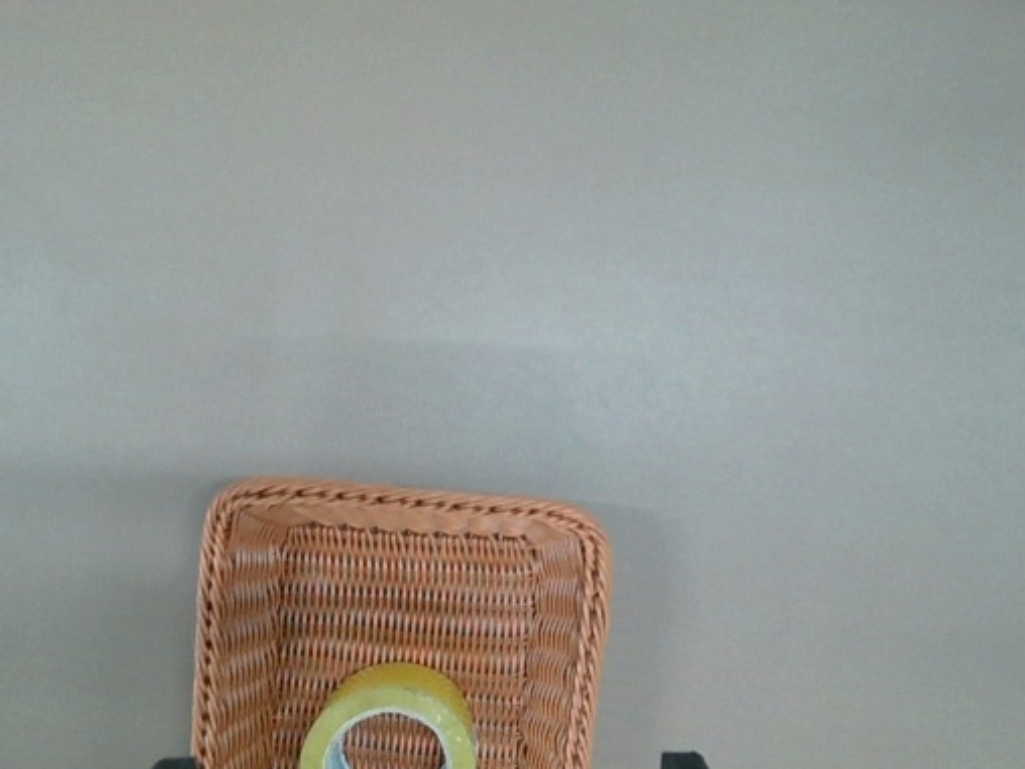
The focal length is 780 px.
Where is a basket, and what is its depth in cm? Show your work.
Location: (327, 580)
Endpoints: (195, 719), (590, 740)
Size in pixels = √((590 - 195)² + (740 - 719)²) = 396 px
Real size ≈ 24.3 cm
Distance = focal length × real size / size in pixels = 780 × 24.3 / 396 = 47.9 cm
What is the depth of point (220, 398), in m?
0.515
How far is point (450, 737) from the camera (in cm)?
47.9
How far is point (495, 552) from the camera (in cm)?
52.0
